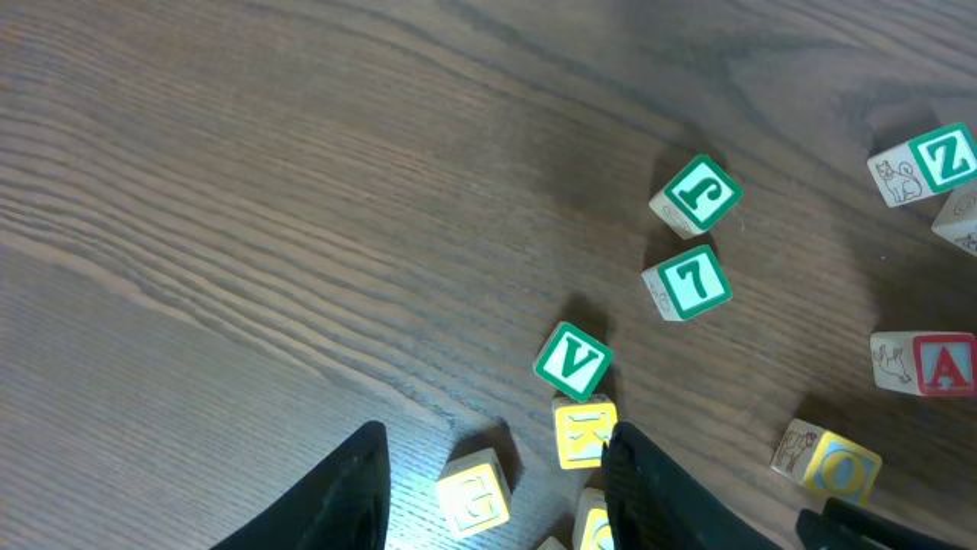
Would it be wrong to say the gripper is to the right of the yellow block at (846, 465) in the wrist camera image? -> Yes
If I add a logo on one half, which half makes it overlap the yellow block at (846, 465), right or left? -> Right
